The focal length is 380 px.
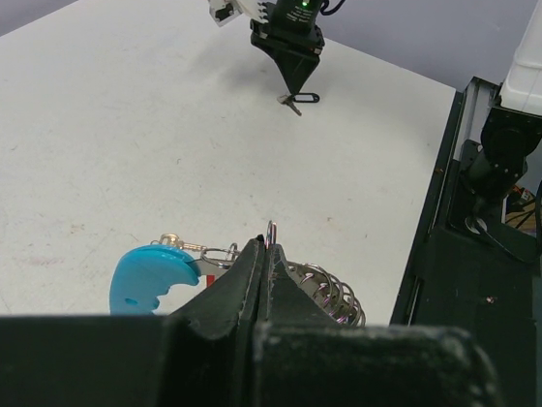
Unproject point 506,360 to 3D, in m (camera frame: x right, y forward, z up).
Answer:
(0.248, 0.390, -0.166)

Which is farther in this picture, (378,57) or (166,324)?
(378,57)

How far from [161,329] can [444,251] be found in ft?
1.62

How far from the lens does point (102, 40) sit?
2.112 feet

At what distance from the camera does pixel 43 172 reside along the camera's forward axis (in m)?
0.46

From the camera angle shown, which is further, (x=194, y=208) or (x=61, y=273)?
(x=194, y=208)

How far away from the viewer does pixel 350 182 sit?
52.0cm

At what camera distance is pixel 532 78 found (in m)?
0.41

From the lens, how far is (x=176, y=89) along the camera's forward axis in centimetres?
59.1

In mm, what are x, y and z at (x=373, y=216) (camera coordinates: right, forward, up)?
(132, 489, -17)

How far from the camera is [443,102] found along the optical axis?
67.6 centimetres

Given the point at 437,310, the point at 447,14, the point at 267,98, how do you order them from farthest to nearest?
the point at 447,14, the point at 267,98, the point at 437,310

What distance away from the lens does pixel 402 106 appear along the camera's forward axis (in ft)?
2.13

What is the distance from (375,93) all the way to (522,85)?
27.0 centimetres

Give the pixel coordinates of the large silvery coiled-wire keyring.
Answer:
(327, 295)

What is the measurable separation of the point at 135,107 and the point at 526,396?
0.59m

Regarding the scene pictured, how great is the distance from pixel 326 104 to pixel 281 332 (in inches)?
24.40

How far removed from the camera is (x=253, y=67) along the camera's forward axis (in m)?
0.66
